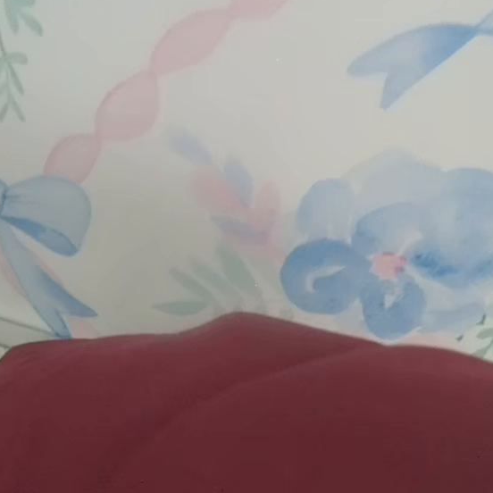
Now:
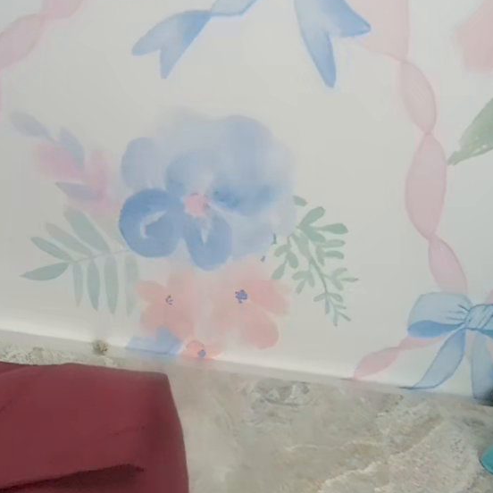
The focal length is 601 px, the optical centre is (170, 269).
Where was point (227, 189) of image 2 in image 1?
[434, 255]
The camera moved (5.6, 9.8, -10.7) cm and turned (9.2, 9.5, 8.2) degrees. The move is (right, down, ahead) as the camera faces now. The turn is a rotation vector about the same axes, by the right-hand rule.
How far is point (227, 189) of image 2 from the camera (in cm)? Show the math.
Same point in image 1: (434, 255)
Lens distortion: small, but non-square pixels can throw off triangulation
Depth by eye ≈ 50.7 cm
